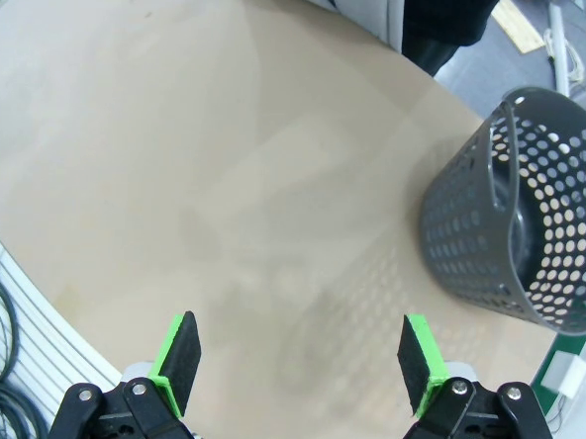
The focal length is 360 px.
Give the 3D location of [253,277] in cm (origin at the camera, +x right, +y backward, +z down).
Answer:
(-4.6, -41.1, 6.7)

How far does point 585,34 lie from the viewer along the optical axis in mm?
1623

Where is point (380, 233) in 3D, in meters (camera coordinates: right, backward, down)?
(0.108, -0.433, 0.018)

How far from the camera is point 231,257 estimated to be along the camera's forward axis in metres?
0.413

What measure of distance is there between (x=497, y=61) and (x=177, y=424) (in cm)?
199.5

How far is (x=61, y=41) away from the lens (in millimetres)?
448

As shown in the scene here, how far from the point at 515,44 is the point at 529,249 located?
1756mm

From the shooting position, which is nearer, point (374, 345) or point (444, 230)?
point (444, 230)

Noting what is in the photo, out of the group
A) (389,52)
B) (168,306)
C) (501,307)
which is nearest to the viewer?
(501,307)

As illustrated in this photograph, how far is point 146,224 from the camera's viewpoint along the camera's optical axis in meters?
0.411

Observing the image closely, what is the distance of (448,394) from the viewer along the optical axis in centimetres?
8.5

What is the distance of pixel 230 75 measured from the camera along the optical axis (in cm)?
45.5

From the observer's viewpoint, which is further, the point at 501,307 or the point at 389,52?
the point at 389,52

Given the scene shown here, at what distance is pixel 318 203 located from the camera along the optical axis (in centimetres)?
43.3

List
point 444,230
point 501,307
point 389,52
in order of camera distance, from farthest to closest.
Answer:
point 389,52 → point 444,230 → point 501,307

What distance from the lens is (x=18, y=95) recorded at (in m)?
0.427

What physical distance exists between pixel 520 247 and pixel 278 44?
44.7cm

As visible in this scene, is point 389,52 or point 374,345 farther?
point 389,52

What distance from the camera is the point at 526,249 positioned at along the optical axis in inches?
16.84

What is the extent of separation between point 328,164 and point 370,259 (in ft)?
0.422

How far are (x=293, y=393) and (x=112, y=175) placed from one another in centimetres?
35.1

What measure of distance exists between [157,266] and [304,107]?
0.895 ft

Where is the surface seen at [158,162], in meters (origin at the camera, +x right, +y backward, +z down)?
(-0.169, -0.426, -0.071)
